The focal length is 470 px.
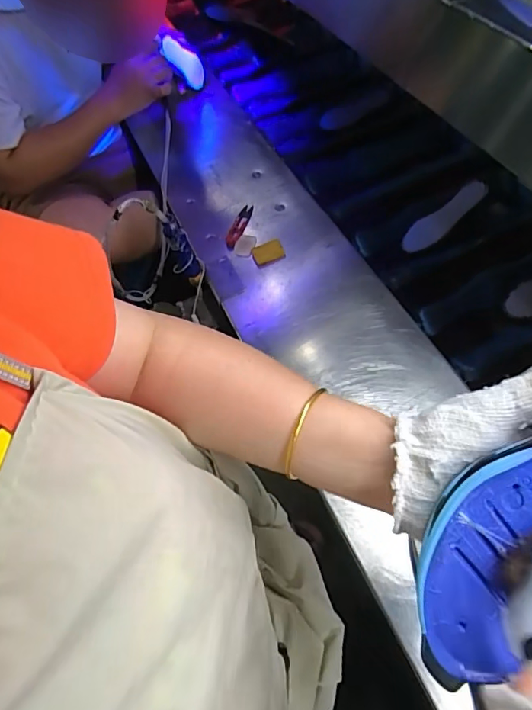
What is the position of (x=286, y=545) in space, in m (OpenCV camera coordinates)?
(0.021, 0.160, 0.425)

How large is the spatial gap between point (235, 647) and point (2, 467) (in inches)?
5.71

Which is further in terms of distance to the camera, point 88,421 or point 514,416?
point 514,416

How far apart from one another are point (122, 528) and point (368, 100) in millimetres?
1071

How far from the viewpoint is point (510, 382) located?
0.251 metres

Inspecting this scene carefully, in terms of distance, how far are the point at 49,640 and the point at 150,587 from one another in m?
0.042

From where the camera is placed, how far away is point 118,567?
0.189 metres

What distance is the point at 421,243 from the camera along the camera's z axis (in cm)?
80.2

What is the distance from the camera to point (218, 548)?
250mm

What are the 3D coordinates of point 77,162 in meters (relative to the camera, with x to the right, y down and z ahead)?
(-0.397, -0.414, 0.979)

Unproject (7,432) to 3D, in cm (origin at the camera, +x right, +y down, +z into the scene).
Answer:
(-9.2, 2.6, 18.0)

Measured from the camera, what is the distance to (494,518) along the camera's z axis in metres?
0.244

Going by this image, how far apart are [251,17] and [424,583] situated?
4.556 feet

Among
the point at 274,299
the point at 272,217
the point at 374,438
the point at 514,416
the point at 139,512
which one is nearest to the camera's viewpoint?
the point at 139,512

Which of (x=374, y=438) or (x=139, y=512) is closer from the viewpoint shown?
(x=139, y=512)

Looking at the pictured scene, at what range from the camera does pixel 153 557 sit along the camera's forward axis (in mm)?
204

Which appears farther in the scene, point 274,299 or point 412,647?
point 274,299

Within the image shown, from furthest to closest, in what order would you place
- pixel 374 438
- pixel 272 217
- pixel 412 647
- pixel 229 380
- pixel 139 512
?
pixel 272 217, pixel 412 647, pixel 229 380, pixel 374 438, pixel 139 512

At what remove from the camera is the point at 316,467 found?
0.978 ft

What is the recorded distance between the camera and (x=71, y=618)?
172mm

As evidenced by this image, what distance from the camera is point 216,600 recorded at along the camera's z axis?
239 millimetres

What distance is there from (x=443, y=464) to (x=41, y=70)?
0.959 metres

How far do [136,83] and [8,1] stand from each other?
0.704ft
